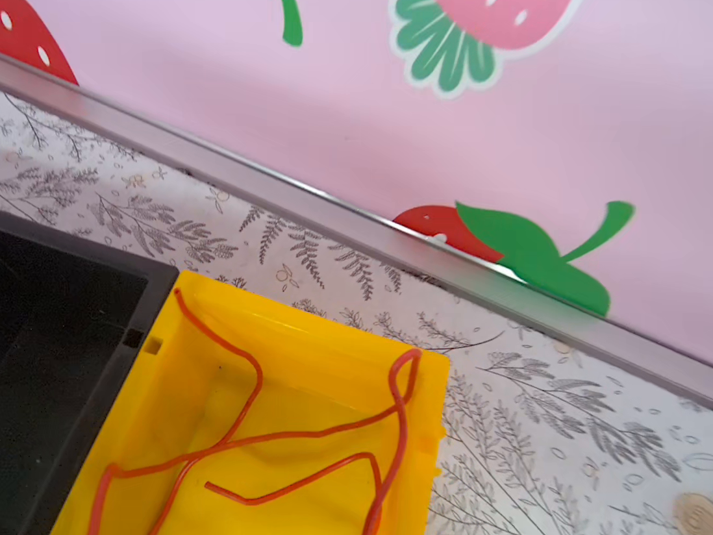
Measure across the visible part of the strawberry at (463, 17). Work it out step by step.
Physical span ≈ 7.4 cm
Endpoints: (393, 17), (569, 17)
Span in the image = 569 - 393 = 176 px
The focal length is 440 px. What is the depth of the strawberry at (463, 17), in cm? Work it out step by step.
Depth = focal length * physical span / span in the image = 440 * 7.4 / 176 = 18.5 cm
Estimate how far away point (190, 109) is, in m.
0.329
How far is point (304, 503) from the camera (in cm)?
22.3
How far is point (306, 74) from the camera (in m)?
0.256
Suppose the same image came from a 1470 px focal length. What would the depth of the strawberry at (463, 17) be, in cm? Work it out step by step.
Depth = focal length * physical span / span in the image = 1470 * 7.4 / 176 = 61.8 cm
